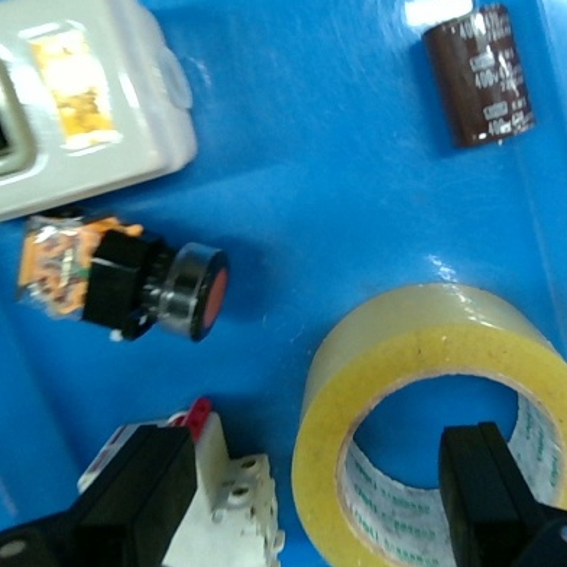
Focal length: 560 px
Is it left or right that the white-grey switch box at (15,122) needs to move in order to be horizontally centred in the image?
right
For the black-and-red push button at (146,288), the stationary target, which direction must the white-grey switch box at (15,122) be moved horizontally in the image?
right
Relative to the blue tray at (318,107), where is the tape at (436,323) along the camera's left/right, up/down and forward/back axes? In centimetres, please. Positive means right and up and forward.
+4.1, -7.7, -2.0
Answer right or left: where is the dark cylinder at (479,78) relative to the white-grey switch box at (15,122) in the photo?
right
When the tape at (436,323) is moved to the white-grey switch box at (15,122), is the motion up or down in the image?
up
